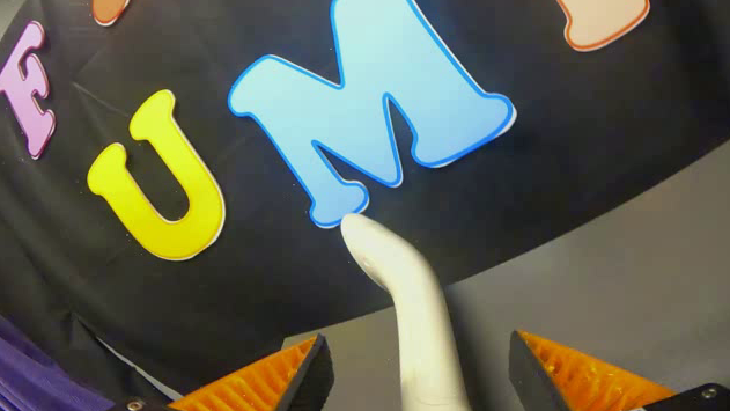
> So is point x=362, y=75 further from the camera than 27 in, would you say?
no
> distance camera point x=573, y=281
8.8 in
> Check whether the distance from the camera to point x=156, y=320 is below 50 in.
yes
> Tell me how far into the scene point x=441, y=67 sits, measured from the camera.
18.1 in
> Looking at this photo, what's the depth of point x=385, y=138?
20.3 in
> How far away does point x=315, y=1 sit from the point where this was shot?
18.1 in
